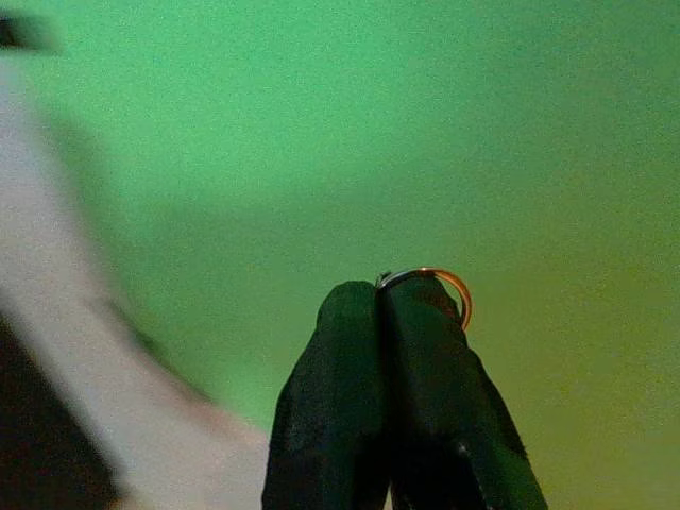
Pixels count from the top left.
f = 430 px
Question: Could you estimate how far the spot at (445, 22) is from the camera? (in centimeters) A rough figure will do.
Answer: 12 centimeters

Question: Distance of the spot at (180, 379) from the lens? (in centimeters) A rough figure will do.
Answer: 37 centimeters

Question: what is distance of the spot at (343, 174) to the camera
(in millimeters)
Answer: 170 millimeters

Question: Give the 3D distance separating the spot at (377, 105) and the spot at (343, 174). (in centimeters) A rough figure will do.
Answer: 3 centimeters

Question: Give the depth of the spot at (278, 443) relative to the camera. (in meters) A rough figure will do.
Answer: 0.06 meters

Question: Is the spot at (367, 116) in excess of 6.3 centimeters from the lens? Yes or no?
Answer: Yes

